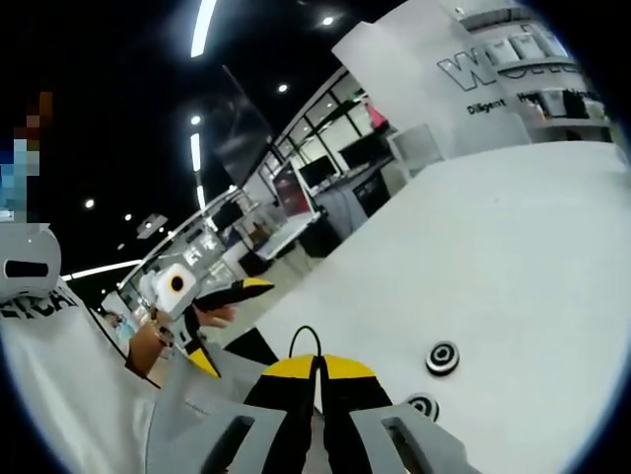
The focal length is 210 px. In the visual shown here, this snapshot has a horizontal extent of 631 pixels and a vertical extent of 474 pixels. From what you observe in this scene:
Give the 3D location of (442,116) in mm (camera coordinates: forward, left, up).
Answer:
(1632, -1374, 1507)

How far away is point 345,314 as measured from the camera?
0.396 m

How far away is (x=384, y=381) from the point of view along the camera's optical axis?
22.7 centimetres

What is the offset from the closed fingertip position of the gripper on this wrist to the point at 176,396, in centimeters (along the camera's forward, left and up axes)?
(3.6, 17.2, -11.0)

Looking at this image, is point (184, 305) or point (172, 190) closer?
point (184, 305)

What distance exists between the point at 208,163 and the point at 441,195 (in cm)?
421.6

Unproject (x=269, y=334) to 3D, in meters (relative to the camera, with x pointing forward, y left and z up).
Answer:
(0.483, 0.120, -0.203)

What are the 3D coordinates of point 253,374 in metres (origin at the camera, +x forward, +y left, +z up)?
(0.295, 0.107, -0.204)

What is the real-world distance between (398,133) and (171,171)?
11.625 ft

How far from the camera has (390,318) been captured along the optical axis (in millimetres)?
320

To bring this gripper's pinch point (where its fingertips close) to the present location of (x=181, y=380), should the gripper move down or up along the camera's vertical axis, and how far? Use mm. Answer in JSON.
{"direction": "down", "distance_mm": 102}

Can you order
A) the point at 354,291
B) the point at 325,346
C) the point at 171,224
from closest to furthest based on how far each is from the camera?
1. the point at 325,346
2. the point at 354,291
3. the point at 171,224

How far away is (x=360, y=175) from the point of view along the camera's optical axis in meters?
2.098

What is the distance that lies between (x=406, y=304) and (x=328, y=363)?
0.279 meters

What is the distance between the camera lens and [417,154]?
61.32 inches

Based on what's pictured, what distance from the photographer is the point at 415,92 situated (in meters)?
1.607

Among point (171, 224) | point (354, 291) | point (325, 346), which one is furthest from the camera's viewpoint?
point (171, 224)

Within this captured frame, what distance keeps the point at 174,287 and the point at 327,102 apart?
387.5cm

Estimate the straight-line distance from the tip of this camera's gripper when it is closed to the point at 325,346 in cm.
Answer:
24.7

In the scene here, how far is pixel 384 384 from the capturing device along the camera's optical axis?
22.4 cm

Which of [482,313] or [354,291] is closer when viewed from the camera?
[482,313]

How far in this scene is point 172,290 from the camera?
9.42 inches

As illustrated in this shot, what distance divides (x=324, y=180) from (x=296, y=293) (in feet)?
7.909

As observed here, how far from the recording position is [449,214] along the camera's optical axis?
473mm

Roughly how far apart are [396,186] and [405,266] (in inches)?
80.24

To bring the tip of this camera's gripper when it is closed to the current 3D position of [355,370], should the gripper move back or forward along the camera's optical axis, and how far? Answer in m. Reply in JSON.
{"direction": "back", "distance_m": 0.043}

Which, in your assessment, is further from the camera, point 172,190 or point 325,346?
point 172,190
